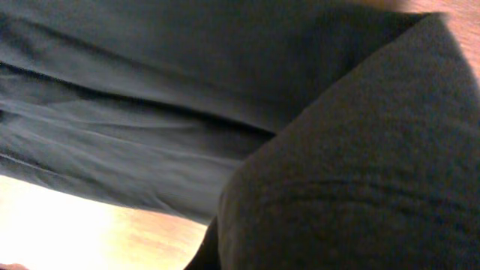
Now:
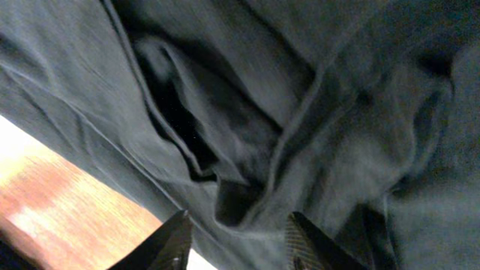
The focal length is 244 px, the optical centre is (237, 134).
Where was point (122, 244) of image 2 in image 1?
[28, 217]
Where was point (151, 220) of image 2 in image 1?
[26, 185]
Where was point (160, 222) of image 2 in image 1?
[32, 183]
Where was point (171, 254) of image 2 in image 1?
on the gripper
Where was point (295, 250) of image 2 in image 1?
on the gripper
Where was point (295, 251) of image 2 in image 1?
on the gripper
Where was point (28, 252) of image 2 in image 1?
out of view
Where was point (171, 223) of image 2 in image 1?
on the gripper
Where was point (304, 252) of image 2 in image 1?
on the gripper
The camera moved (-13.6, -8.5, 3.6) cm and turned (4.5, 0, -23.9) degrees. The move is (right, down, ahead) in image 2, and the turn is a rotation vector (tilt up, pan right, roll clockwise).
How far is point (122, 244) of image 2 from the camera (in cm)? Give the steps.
Match in image 1: (28, 217)
Lens distortion: small
Without the rotation = (28, 217) rotated by (-4.5, 0, 23.9) degrees = (5, 144)
Parallax in x = 5 - 122 = -117 px
Pixels from centre = 5 - 237 = -232 px
Depth = (focal length · move right - pixels from centre · move ahead) / parallax = (244 · (-13.6) - (-232) · 3.6) / (-117) = (-3318.4 - (-835.2)) / (-117) = -2483.2 / (-117) = 21.2 cm
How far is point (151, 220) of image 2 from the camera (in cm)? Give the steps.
Match in image 1: (26, 185)
Lens distortion: small
Without the rotation = (26, 185) rotated by (-4.5, 0, 23.9) degrees = (18, 114)
Parallax in x = 18 - 151 = -133 px
Pixels from centre = 18 - 237 = -219 px
Depth = (focal length · move right - pixels from centre · move ahead) / parallax = (244 · (-13.6) - (-219) · 3.6) / (-133) = (-3318.4 - (-788.4)) / (-133) = -2530 / (-133) = 19.0 cm
